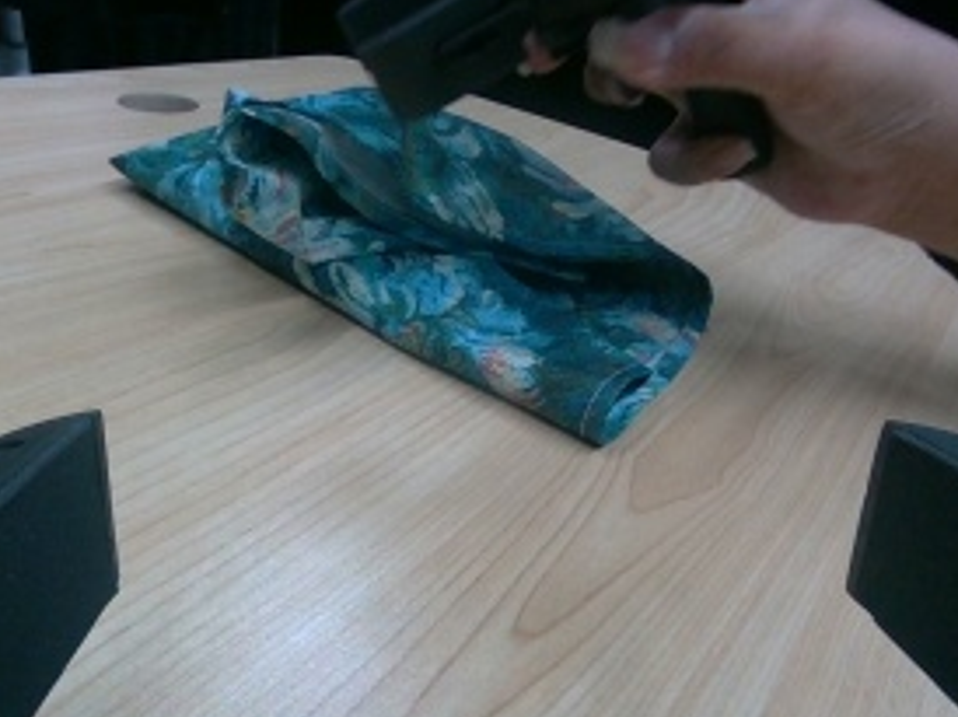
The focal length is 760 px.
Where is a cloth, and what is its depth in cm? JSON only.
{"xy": [414, 218], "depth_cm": 27.8}
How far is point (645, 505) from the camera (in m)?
0.21
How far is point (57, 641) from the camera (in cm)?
8.0
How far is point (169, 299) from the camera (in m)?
0.27
